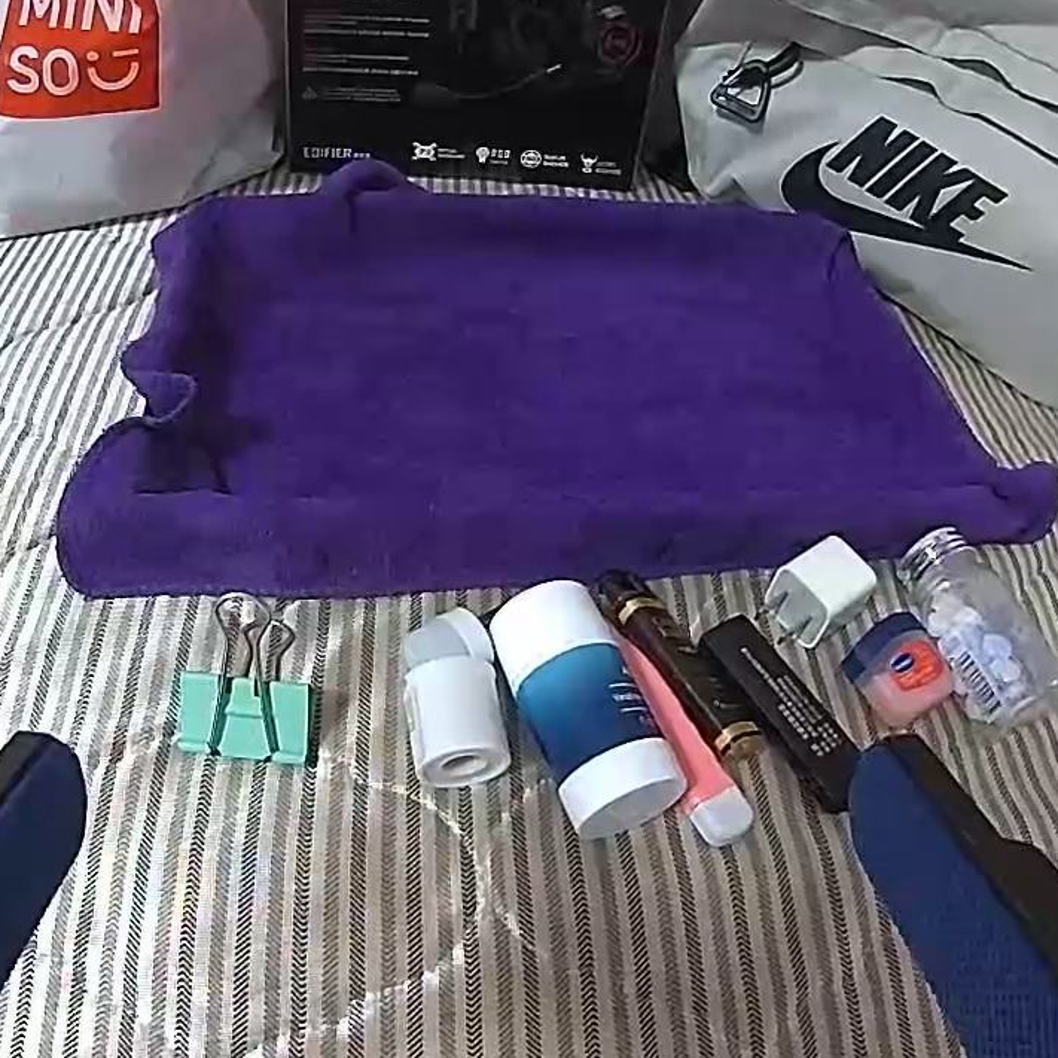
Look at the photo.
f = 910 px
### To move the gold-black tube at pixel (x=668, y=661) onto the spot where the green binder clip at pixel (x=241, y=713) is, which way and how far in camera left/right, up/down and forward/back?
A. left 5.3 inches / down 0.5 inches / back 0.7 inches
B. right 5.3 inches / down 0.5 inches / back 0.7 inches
A

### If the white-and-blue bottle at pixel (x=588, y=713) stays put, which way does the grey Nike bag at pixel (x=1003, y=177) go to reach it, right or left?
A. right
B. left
B

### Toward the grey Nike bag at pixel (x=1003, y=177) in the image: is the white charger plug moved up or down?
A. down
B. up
B

